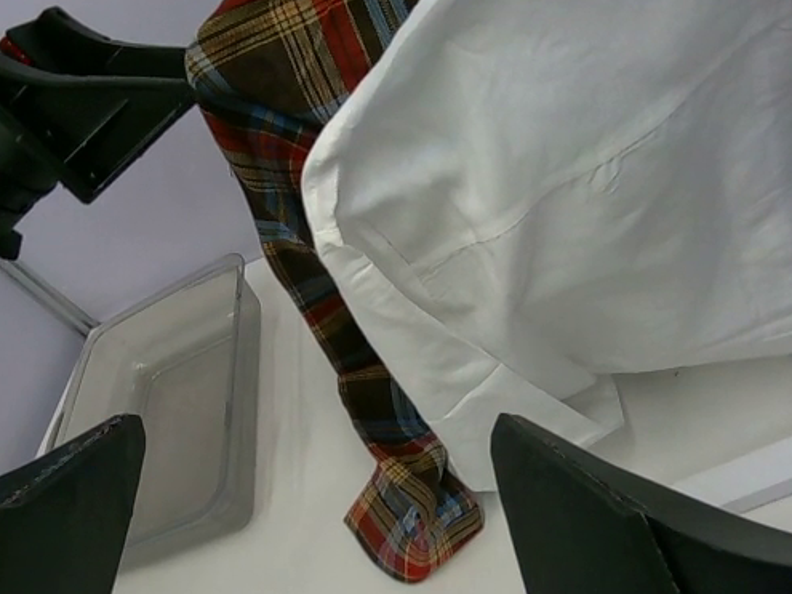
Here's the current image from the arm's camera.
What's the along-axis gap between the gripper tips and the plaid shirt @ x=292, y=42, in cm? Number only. 27.3
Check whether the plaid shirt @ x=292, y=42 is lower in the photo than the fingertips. no
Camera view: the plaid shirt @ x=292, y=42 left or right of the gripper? left
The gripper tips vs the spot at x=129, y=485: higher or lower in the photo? higher
